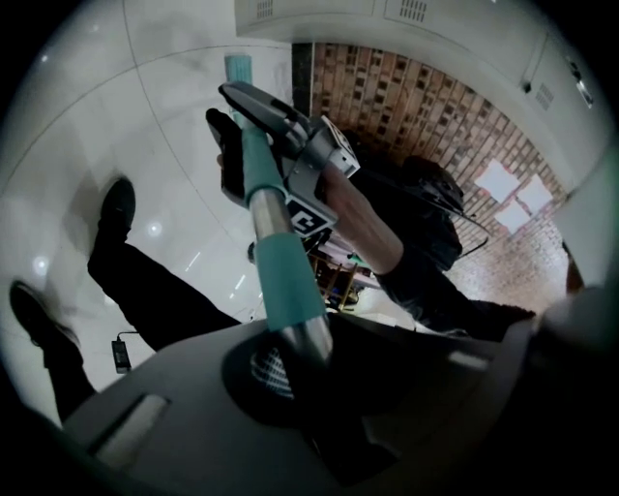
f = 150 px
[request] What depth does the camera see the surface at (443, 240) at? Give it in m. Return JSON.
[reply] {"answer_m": 0.634}
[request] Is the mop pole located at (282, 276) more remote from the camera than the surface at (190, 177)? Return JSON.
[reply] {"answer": false}
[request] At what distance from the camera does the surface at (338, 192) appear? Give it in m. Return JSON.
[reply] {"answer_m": 0.170}
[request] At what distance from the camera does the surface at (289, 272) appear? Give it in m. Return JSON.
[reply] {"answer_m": 0.089}
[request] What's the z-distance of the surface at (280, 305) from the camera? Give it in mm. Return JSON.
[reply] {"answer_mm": 82}
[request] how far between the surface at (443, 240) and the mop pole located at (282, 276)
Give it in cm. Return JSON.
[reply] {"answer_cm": 92.7}
